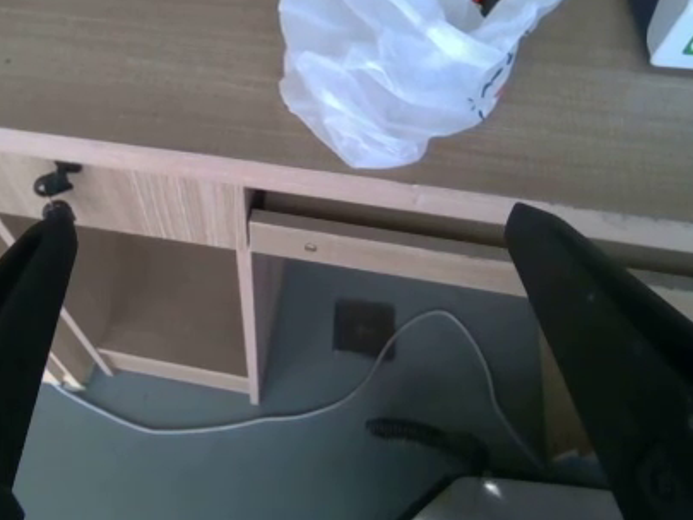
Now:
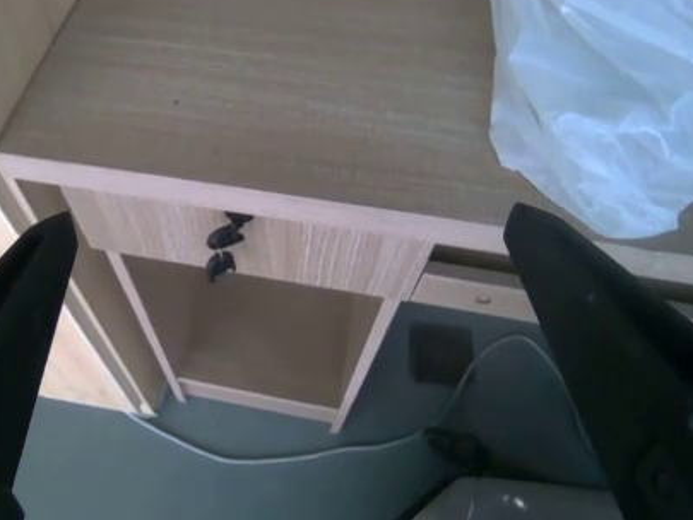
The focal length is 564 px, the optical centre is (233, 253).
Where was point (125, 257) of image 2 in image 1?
[1, 216]
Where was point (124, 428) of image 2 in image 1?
[55, 402]
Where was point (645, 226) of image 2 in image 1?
[386, 157]
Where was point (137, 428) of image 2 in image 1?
[66, 401]
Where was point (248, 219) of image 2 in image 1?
[77, 168]
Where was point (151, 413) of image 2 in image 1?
[78, 385]
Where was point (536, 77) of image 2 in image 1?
[297, 25]
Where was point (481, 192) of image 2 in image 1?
[268, 135]
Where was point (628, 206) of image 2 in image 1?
[365, 137]
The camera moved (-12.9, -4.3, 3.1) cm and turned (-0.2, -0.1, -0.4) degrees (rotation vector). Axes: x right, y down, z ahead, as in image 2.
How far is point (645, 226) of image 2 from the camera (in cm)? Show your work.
Match in image 1: (386, 157)
Lens distortion: small
With the camera's turn undone = (386, 157) rotated by (0.2, 0.1, 0.4) degrees = (388, 156)
Shift in x = 388 - 645 = -257 px
Pixels from centre = 388 - 233 = 155 px
Depth = (focal length * move right - pixels from centre * move ahead) / shift = (564 * (-12.9) - 155 * 3.1) / (-257) = (-7275.6 - 480.5) / (-257) = -7756.1 / (-257) = 30.2 cm
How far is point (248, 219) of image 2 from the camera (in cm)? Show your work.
Match in image 1: (77, 168)
Lens distortion: small
With the camera's turn undone = (77, 168) rotated by (0.2, 0.1, 0.4) degrees = (79, 165)
Shift in x = 79 - 248 = -169 px
Pixels from centre = 79 - 233 = -154 px
Depth = (focal length * move right - pixels from centre * move ahead) / shift = (564 * (-12.9) - (-154) * 3.1) / (-169) = (-7275.6 - (-477.4)) / (-169) = -6798.2 / (-169) = 40.2 cm
